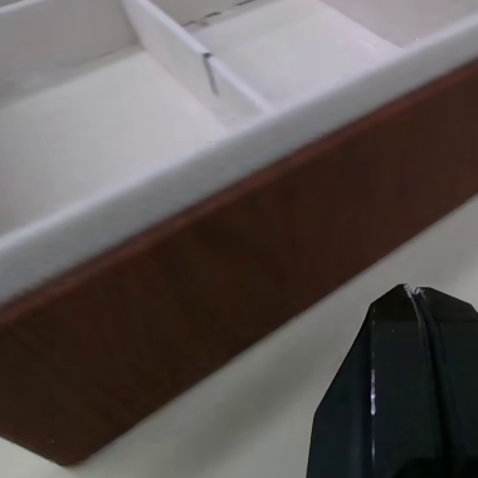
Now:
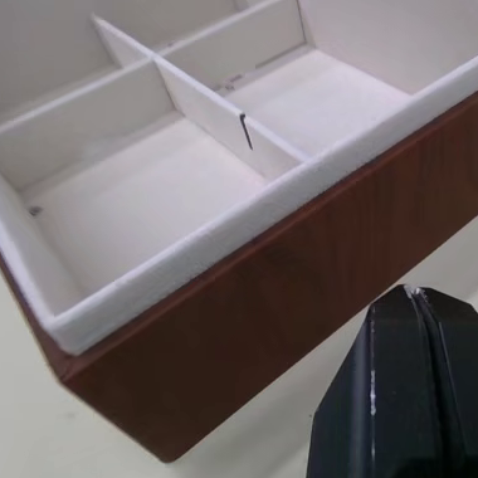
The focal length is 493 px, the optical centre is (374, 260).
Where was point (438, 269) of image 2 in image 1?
hidden
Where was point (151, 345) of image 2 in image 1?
on the gripper
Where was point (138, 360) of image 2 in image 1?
on the gripper
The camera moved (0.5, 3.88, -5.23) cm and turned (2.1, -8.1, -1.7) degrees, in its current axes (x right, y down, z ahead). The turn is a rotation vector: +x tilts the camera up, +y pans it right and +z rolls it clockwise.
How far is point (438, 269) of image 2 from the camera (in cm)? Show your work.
In image 1: hidden, so can't triangulate
Depth ≈ 16.5 cm
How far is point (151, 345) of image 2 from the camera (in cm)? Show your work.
In image 1: it moves with the camera, so can't triangulate
Depth ≈ 10.4 cm
